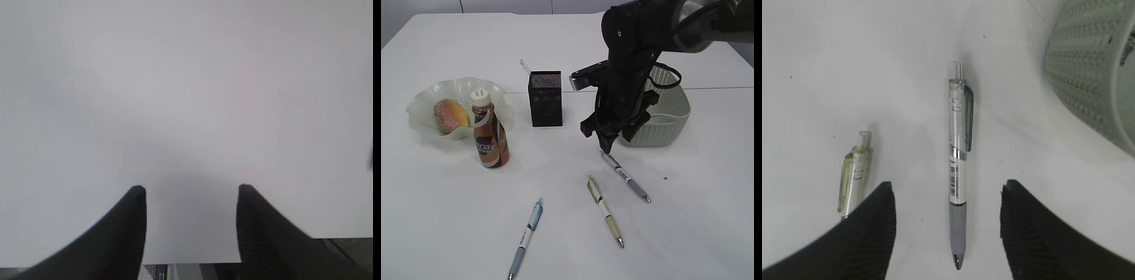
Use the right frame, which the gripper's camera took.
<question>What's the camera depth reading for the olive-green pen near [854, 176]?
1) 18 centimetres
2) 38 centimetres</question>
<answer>1) 18 centimetres</answer>
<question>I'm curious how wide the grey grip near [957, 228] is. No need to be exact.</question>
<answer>1 centimetre</answer>
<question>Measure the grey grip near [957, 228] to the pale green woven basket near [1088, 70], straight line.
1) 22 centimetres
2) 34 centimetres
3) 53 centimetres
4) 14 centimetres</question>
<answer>4) 14 centimetres</answer>
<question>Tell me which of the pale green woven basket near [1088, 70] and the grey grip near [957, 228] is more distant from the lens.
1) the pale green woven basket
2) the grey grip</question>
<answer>2) the grey grip</answer>
